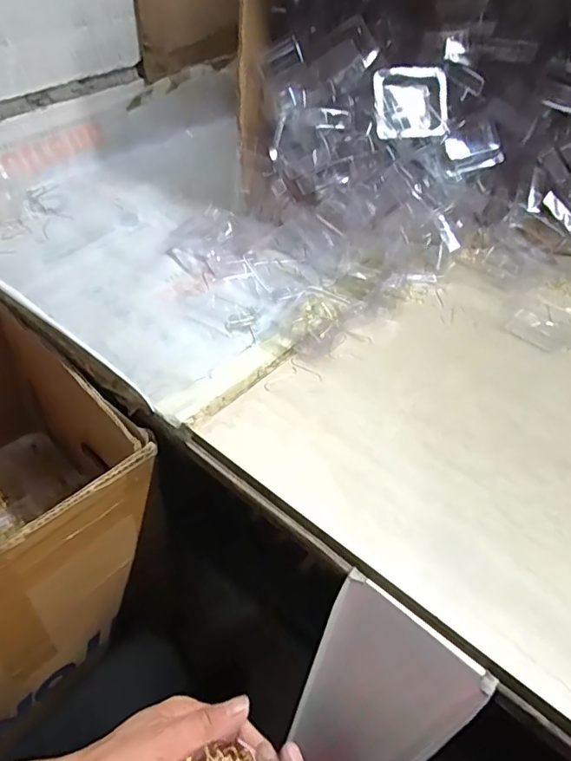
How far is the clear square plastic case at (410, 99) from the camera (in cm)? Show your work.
Opposite edges: (374, 103), (447, 103)
True size ≈ 9.0 cm
Size in pixels = 447 - 374 = 73 px
Focal length ≈ 510 px
Distance from the camera = focal length × true size / size in pixels = 510 × 9.0 / 73 = 62.9 cm
